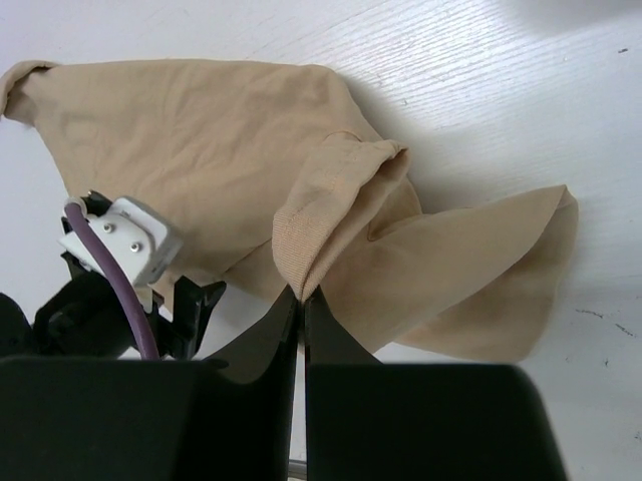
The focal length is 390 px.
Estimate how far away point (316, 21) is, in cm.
29.6
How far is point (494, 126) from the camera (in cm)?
25.9
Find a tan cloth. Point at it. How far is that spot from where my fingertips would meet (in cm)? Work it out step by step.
Where the fingertips would meet: pixel (304, 290), depth ≈ 14.9 cm
Tan cloth: pixel (259, 155), depth ≈ 34.8 cm
Ahead = object depth - fingertip depth = 34.8 - 14.9 = 19.9 cm
Right of the fingertips ≈ -4.9 cm
Down from the fingertips ≈ -9.7 cm
Distance = sqrt(ahead^2 + right^2 + down^2) = sqrt(19.9^2 + (-4.9)^2 + (-9.7)^2) = 22.7 cm
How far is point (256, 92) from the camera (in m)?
0.33
